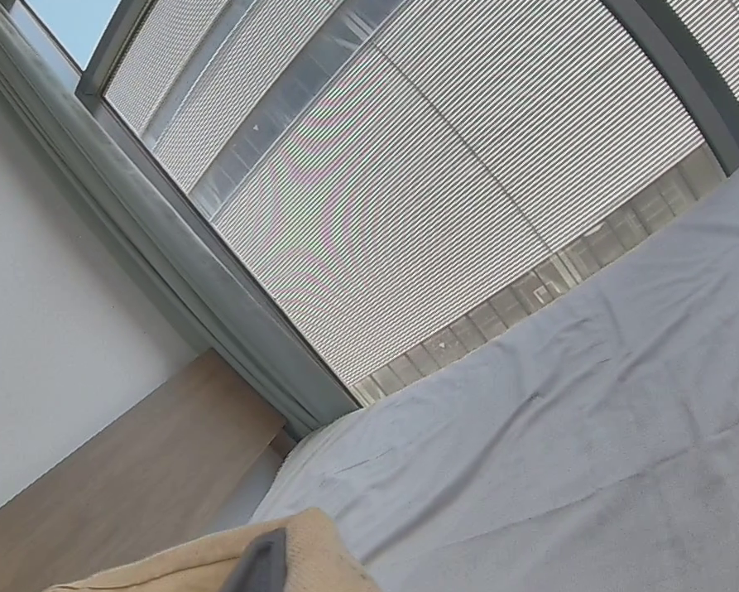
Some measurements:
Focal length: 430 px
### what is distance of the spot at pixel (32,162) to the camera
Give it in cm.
138.0 cm

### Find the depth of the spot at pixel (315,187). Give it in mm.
1332 mm

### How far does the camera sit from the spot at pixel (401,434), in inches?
40.2 in

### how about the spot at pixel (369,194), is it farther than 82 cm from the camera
yep

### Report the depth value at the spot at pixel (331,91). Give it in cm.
121.8 cm

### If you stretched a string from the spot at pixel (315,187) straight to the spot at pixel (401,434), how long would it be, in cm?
78.6 cm

